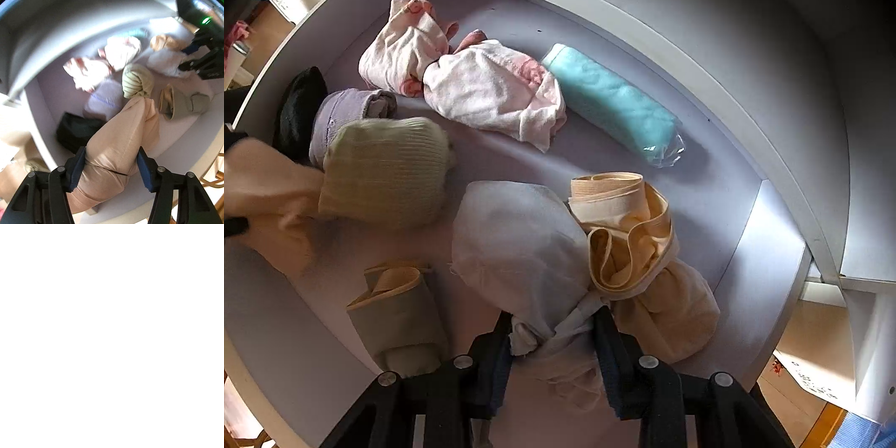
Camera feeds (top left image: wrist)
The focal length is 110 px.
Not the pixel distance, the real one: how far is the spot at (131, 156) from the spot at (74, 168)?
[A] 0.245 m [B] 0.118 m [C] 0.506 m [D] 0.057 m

D

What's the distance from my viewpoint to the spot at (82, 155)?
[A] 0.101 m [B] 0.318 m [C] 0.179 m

A

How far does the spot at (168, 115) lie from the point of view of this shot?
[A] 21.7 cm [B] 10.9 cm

A

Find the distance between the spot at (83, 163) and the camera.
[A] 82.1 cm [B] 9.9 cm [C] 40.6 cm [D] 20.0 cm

B

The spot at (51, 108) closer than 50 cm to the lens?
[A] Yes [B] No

A

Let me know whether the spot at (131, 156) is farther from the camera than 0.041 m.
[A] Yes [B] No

A

